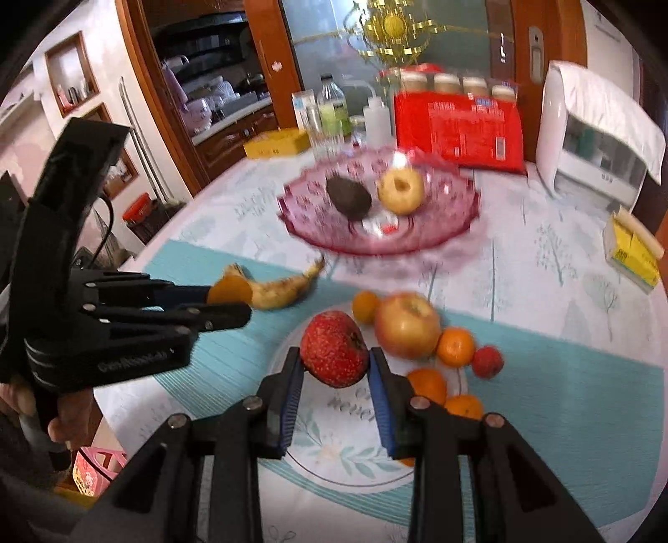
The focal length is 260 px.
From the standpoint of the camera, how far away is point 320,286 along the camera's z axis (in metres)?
0.317

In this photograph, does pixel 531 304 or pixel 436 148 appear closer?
pixel 531 304

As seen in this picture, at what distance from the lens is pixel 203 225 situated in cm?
47.0

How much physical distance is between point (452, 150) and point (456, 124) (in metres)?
0.056

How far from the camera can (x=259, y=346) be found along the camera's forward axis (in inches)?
11.00

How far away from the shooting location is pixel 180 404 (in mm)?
243

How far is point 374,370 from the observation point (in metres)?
0.101

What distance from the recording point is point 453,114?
36.6 centimetres

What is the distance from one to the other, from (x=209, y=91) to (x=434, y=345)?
190.3 centimetres

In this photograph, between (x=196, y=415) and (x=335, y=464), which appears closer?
(x=335, y=464)

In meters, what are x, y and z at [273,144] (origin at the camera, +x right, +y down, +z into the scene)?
(-0.164, -0.382, 0.590)

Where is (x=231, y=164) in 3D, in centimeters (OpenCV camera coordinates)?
(-66.2, -78.2, 139.5)

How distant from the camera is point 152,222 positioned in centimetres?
112.6

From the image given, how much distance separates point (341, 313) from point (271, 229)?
0.328 m

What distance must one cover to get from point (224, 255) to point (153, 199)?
1266mm

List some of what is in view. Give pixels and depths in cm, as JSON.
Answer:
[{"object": "red speckled fruit", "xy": [334, 349], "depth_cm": 10.4}]

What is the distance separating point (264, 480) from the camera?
18.6 cm

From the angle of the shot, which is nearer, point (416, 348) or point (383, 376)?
point (383, 376)
